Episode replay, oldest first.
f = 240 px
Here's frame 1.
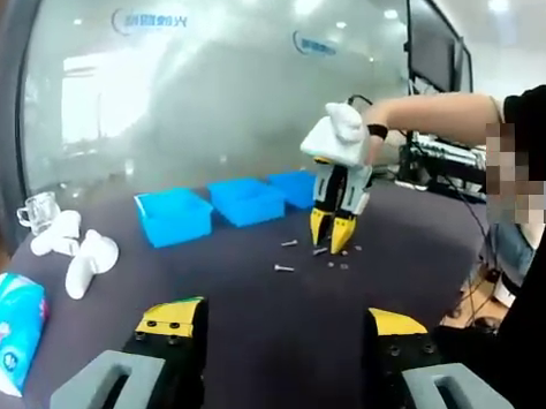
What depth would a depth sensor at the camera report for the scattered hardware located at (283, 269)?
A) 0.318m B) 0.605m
A
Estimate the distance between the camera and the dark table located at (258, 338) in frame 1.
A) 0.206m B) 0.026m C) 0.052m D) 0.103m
A
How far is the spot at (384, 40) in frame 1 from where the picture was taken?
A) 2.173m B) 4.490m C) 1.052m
C
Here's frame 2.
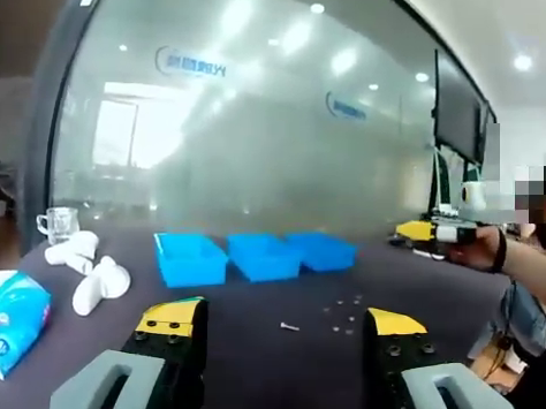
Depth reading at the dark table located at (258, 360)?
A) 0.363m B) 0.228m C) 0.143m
B
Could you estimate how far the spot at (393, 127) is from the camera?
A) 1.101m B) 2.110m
A
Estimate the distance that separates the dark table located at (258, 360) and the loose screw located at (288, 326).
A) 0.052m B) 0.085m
B
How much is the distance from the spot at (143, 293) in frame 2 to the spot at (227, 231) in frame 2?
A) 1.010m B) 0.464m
B
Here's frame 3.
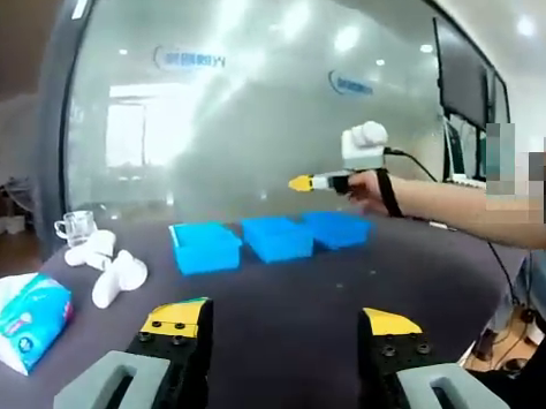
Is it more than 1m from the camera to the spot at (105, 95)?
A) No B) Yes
A
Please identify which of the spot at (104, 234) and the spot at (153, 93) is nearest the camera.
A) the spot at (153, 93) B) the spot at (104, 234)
B
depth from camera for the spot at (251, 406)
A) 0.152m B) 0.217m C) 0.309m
A
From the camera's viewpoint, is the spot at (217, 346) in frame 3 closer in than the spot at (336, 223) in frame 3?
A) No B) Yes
B
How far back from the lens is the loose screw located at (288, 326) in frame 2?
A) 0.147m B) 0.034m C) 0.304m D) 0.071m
C
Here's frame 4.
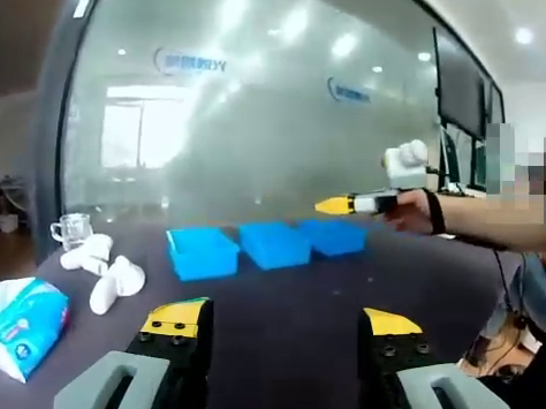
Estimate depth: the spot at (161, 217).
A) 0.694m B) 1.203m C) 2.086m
A
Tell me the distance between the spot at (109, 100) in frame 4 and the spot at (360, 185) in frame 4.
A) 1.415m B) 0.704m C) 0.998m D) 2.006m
C
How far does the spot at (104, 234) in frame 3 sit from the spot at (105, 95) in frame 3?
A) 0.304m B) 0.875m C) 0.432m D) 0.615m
C
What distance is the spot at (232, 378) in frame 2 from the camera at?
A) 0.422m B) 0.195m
B
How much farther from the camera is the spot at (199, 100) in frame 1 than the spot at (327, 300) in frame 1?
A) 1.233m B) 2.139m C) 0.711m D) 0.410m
D
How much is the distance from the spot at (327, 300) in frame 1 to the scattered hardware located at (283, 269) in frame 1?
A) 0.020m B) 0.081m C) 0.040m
B
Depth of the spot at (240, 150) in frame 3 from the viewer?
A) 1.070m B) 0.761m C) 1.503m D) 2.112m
B
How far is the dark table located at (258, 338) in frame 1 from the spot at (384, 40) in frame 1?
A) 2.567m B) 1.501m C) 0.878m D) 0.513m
B
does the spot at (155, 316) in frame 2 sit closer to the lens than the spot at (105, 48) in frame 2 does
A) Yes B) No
A
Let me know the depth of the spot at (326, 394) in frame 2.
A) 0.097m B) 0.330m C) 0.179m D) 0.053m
C
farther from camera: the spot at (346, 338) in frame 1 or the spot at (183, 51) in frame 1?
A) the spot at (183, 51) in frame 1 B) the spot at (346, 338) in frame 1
A
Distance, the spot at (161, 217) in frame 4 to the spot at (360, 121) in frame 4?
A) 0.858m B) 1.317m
A
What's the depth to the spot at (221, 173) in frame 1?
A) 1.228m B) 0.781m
B
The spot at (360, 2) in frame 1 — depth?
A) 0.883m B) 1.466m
A
